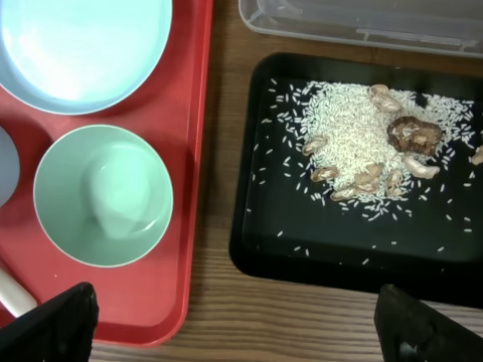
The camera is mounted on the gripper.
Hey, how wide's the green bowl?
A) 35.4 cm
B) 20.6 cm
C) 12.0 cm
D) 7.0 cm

C

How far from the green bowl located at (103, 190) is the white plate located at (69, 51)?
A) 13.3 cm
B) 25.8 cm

A

